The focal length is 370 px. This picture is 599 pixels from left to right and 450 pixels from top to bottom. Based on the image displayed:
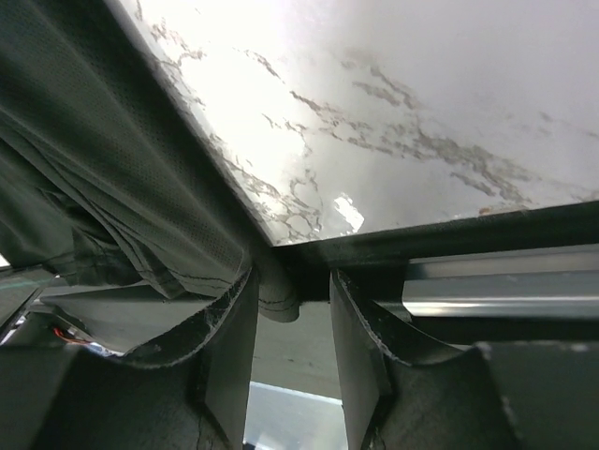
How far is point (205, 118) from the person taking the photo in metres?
0.104

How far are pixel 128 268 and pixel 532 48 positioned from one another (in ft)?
0.664

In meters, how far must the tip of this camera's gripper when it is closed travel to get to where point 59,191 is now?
0.120

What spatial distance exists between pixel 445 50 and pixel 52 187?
177 millimetres

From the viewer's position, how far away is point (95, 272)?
208 mm

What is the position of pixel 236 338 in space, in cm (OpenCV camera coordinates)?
(-1.6, 3.0, 9.6)

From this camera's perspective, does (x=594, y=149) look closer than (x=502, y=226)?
Yes

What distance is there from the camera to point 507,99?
0.069 m

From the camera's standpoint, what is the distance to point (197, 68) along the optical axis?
9.2 cm

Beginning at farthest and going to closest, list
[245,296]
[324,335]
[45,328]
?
1. [45,328]
2. [324,335]
3. [245,296]

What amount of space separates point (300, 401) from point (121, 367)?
0.938 feet

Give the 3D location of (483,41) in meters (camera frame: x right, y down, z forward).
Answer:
(0.033, -0.032, 0.064)

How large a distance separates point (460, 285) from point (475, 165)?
56 mm

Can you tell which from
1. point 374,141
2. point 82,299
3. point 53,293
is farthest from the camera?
point 53,293

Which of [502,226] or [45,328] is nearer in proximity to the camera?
[502,226]

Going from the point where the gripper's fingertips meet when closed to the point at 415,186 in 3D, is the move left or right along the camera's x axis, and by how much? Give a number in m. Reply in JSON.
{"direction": "right", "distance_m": 0.032}

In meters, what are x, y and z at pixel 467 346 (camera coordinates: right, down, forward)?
(0.060, 0.042, 0.127)

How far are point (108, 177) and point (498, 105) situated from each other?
0.440 feet

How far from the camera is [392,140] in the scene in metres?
0.086

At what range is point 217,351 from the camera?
0.075 meters

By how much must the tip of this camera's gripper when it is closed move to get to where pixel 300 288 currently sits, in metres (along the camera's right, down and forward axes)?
(0.003, 0.008, 0.018)

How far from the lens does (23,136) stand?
0.145 meters

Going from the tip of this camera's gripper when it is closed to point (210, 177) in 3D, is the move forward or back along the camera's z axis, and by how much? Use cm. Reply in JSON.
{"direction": "back", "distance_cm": 2.6}

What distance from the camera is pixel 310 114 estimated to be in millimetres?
90

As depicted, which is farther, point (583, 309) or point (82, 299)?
point (82, 299)

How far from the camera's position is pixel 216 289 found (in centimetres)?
19.2

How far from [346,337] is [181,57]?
0.281 feet
